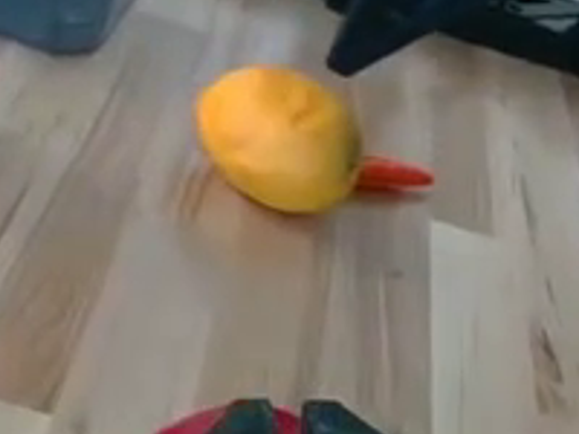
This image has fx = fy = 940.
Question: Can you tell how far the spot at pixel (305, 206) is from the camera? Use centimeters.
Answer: 40.8

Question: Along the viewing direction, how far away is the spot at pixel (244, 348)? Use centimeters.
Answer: 35.0

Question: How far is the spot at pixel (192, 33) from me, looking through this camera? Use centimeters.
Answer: 52.7

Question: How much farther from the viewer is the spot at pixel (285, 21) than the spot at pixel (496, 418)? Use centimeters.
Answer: 20.8

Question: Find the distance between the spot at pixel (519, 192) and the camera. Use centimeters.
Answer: 49.2

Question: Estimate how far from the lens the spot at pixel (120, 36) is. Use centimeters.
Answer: 50.2

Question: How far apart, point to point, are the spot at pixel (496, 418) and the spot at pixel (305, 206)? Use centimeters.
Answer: 11.8

